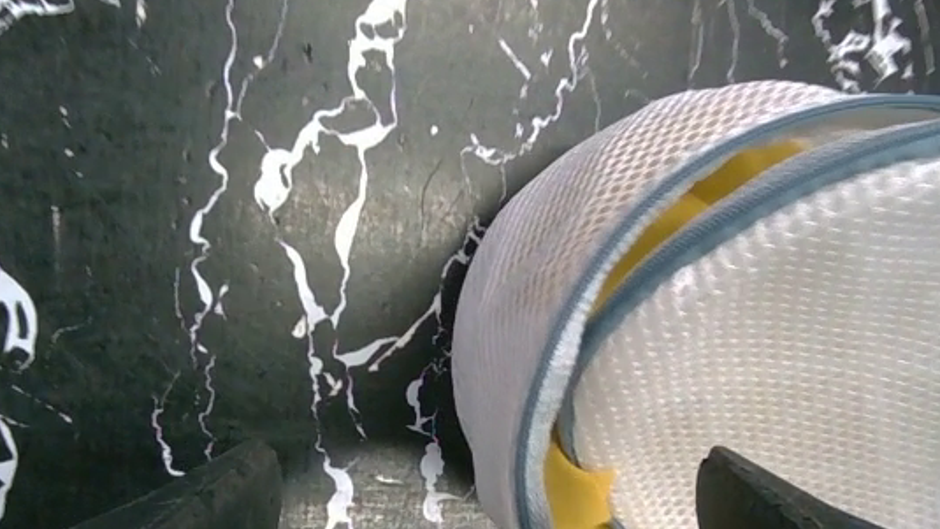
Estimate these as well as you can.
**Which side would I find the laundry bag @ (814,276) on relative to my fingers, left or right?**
right

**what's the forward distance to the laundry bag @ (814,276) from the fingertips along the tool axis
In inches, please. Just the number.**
1.3

